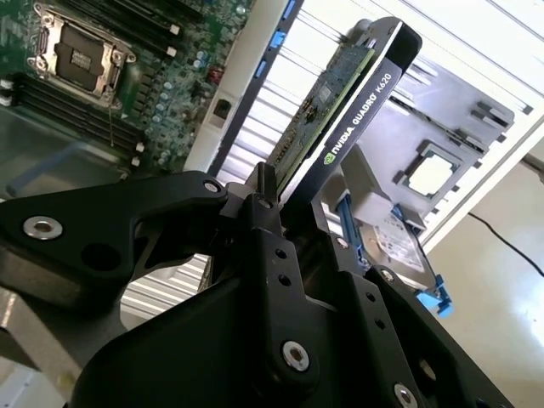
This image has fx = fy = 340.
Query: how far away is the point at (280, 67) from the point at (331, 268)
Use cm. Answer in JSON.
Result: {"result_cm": 31.7}
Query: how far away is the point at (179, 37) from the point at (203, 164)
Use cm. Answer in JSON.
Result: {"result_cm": 16.6}
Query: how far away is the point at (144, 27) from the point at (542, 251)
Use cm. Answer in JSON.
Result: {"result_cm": 191.6}
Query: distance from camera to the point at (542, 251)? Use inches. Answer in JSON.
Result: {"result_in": 61.8}
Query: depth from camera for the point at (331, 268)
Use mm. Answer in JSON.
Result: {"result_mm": 106}
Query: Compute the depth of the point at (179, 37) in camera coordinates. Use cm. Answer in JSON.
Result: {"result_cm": 33.4}
